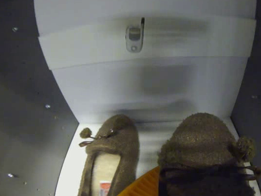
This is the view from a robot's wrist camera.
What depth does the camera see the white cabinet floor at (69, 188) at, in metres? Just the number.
0.215
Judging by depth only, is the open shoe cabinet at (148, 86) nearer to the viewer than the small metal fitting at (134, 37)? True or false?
false
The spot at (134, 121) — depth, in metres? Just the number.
0.329
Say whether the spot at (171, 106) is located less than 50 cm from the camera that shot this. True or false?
true
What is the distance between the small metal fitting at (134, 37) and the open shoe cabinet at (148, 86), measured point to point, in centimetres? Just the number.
9.6
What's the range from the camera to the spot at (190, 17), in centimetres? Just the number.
17.0
